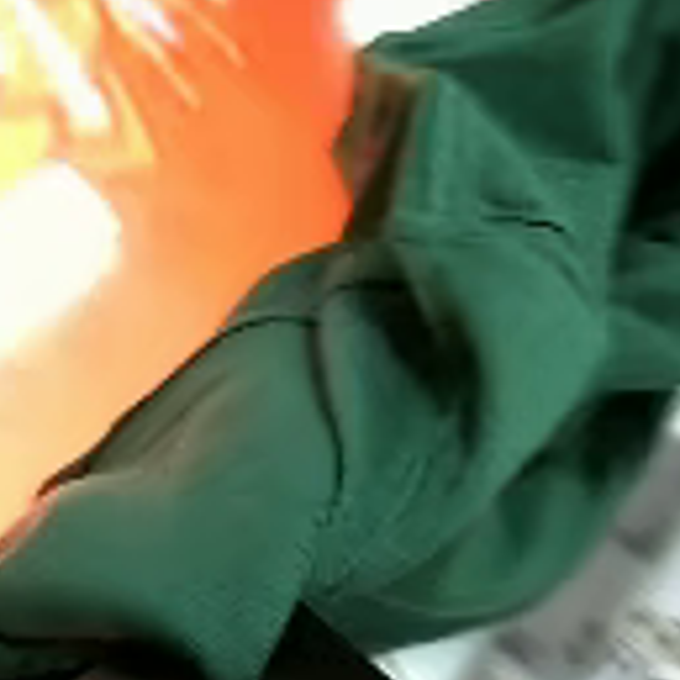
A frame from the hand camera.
Tell me the distance from the viewpoint to the surface at (2, 224). Give it in inches.
It's roughly 24.8 in from the lens.
Compared with the surface at (624, 550), is the surface at (13, 324) farther from the camera?
no
From this vantage point, how far off is the surface at (208, 118)? Give it in inches.
Depth: 28.0 in.
Tell me if the surface at (234, 166) is beyond 70 in from the camera.
no
How far from the camera would you say the surface at (102, 166) is? Give it in inches.
The surface at (102, 166) sits about 26.3 in away.
Looking at this photo, what's the depth of the surface at (656, 529)? Give it in inches.
Somewhere near 29.2 in.
